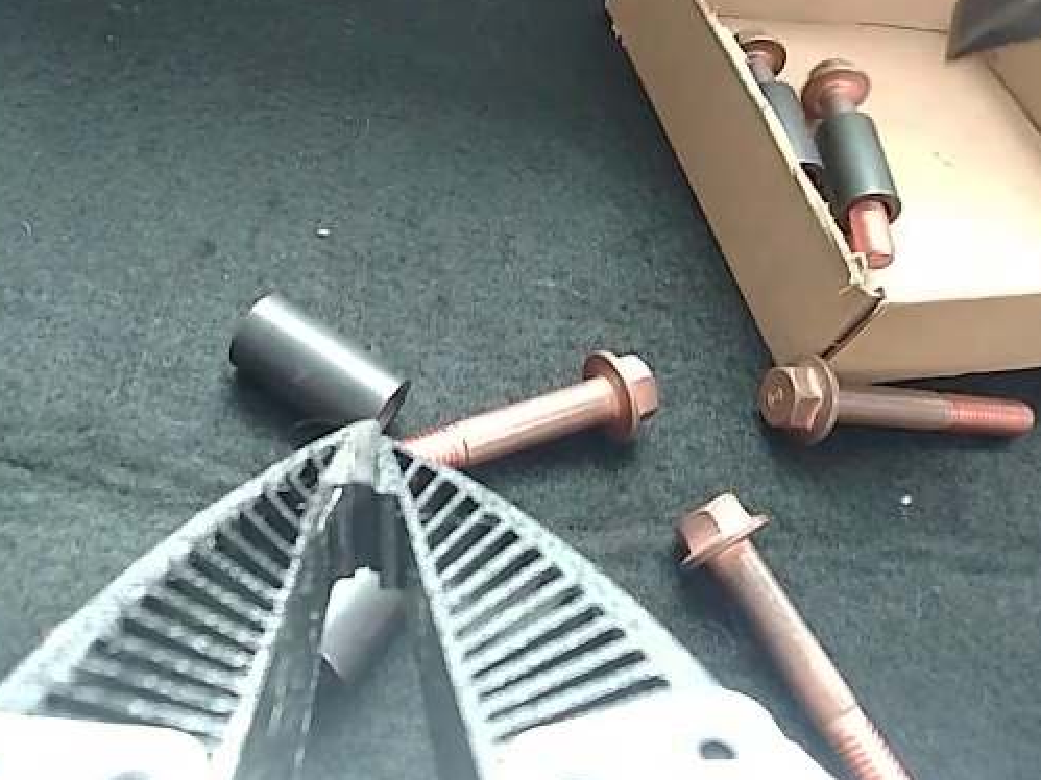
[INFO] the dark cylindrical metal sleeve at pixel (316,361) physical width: 1.7 cm
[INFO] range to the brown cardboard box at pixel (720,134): 24.7 cm
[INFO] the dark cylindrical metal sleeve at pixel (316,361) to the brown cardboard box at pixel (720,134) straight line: 12.9 cm
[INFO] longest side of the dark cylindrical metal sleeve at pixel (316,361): 3.4 cm
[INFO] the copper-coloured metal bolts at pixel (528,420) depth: 18.8 cm
